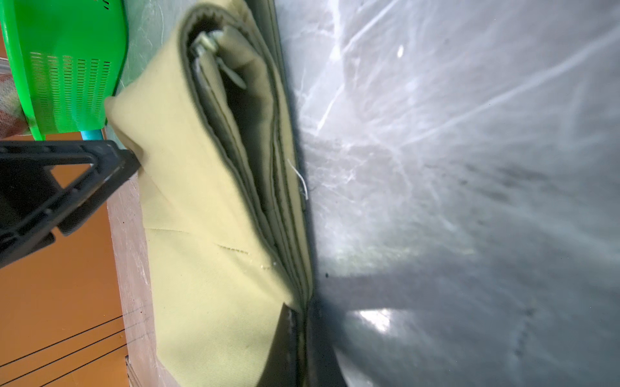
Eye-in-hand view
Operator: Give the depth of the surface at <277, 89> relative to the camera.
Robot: 9.2 centimeters
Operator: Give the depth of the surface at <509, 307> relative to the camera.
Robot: 5.4 centimeters
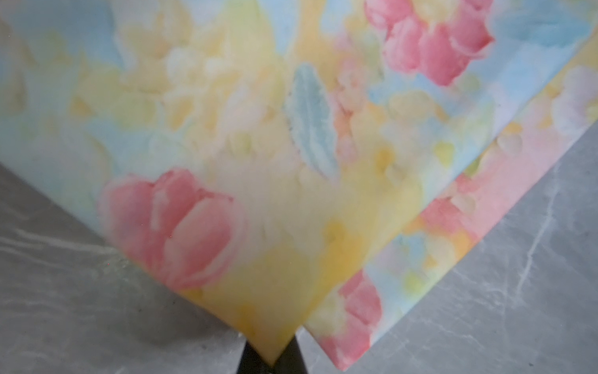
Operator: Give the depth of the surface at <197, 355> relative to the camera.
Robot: 10.6 centimeters
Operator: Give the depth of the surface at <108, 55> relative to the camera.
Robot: 7.2 centimeters
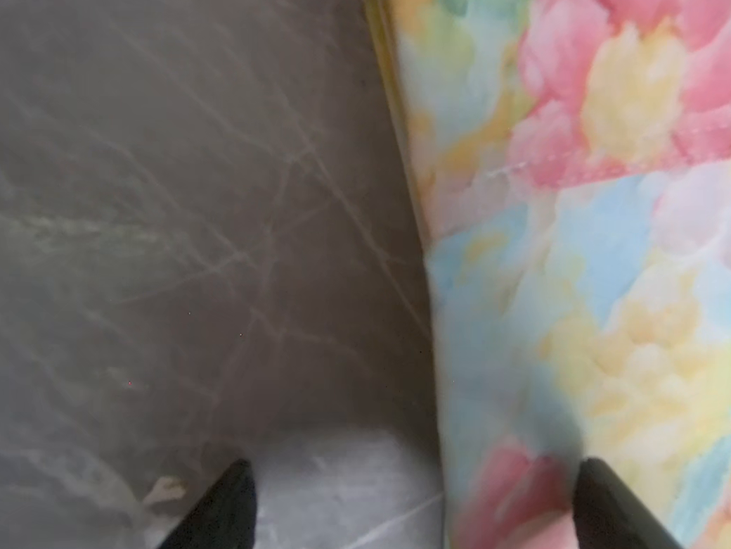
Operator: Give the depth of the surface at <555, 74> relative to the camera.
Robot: 6.8 centimeters
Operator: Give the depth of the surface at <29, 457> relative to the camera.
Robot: 9.9 centimeters
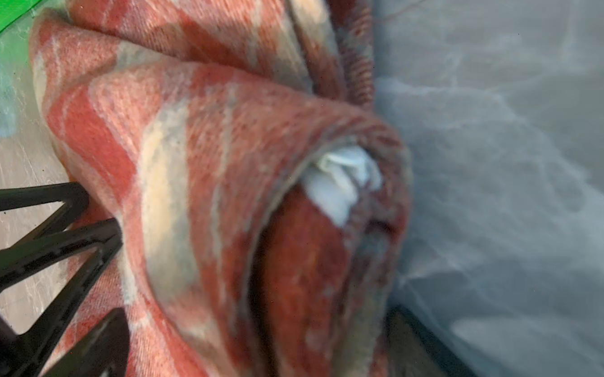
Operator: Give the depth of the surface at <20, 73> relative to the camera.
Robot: 25.8 centimeters
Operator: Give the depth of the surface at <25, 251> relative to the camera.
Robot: 11.8 centimeters
